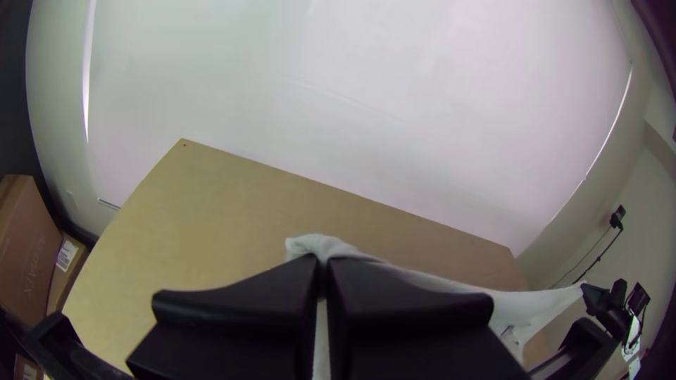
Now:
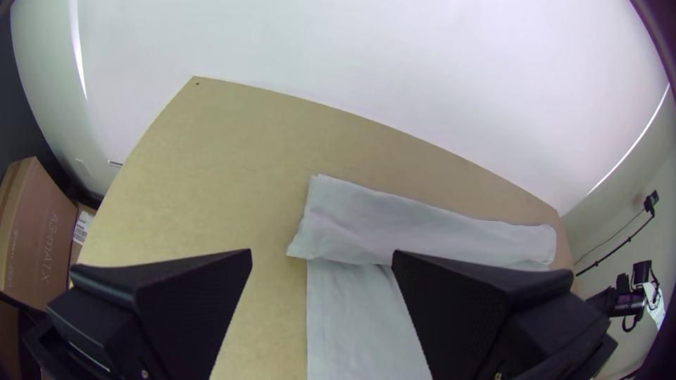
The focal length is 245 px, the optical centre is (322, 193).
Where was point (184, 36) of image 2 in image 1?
[177, 104]
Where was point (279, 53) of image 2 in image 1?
[248, 127]
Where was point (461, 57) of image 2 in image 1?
[391, 126]
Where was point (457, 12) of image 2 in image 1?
[386, 89]
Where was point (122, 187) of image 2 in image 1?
[126, 215]
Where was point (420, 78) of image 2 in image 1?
[357, 146]
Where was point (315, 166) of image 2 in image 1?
[269, 216]
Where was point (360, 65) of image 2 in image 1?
[309, 139]
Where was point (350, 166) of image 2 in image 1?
[297, 217]
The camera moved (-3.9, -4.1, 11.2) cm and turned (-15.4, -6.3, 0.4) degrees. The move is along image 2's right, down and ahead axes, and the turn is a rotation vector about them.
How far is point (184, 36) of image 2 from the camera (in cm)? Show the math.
In image 1: (177, 104)
Lens distortion: too large to triangulate
Estimated depth ≈ 32.0 cm
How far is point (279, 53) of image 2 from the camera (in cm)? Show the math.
In image 1: (248, 127)
Lens distortion: too large to triangulate
Estimated depth ≈ 36.2 cm
